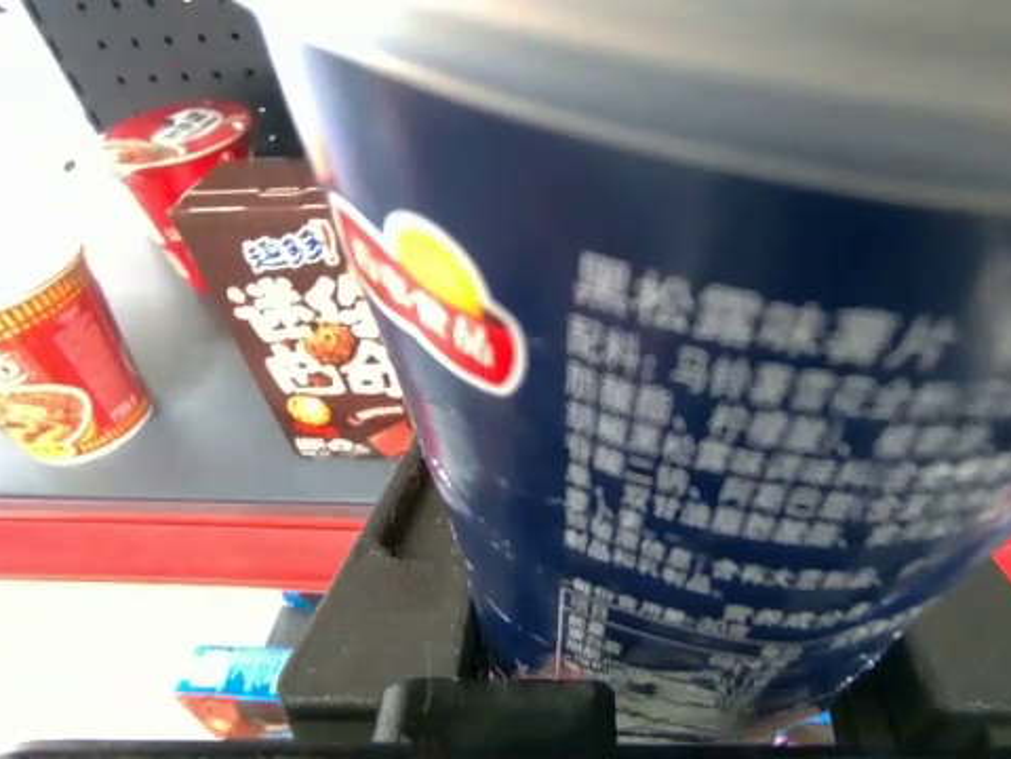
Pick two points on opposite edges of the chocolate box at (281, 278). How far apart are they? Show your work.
Actual size ≈ 15.1 cm
Opposite edges: (229, 163), (363, 456)
Size in the image = √((363 − 229)² + (456 − 163)²) = 322 px
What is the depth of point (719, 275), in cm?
3.7
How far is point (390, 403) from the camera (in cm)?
33.0
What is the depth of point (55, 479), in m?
0.366
